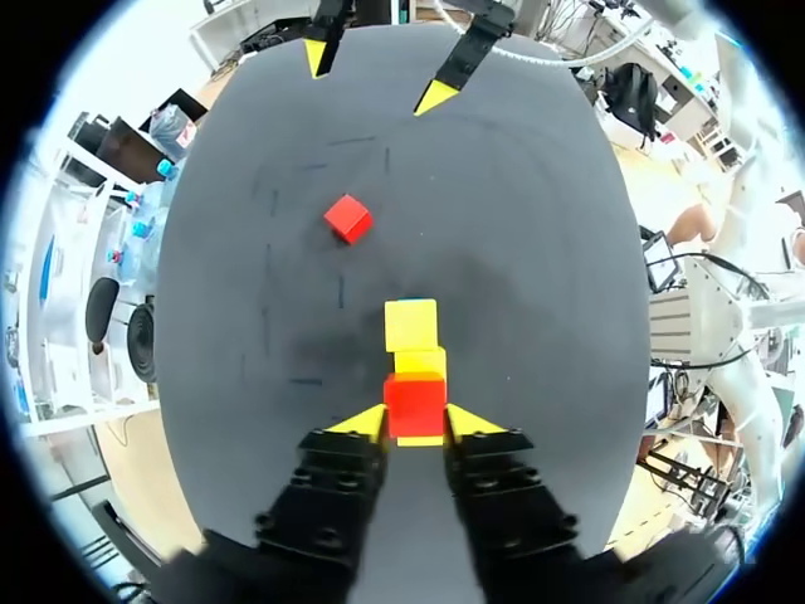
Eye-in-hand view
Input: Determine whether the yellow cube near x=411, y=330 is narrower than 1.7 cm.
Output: no
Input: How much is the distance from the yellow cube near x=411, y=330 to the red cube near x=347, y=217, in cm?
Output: roughly 13.0 cm
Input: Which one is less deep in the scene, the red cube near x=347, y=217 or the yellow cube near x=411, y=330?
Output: the yellow cube
